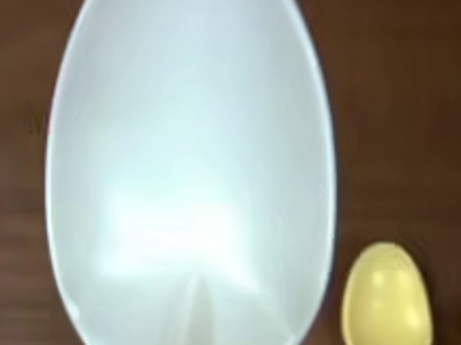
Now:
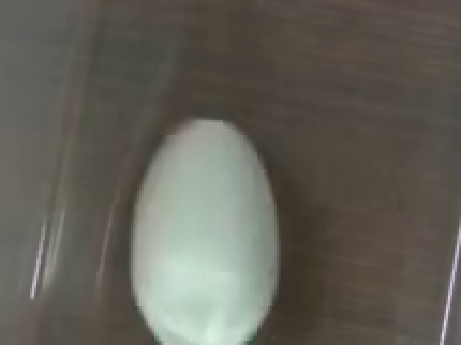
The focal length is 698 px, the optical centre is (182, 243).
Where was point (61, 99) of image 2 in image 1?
out of view
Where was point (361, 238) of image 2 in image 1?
out of view
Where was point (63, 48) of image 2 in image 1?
out of view
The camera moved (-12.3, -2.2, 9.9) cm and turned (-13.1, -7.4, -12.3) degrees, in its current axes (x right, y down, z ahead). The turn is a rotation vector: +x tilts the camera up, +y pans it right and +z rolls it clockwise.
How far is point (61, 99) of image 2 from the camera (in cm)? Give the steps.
Match in image 1: out of view, so can't triangulate
Depth by eye ~ 20.6 cm
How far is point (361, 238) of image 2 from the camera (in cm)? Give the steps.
Match in image 1: out of view, so can't triangulate
Depth by eye ~ 19.1 cm
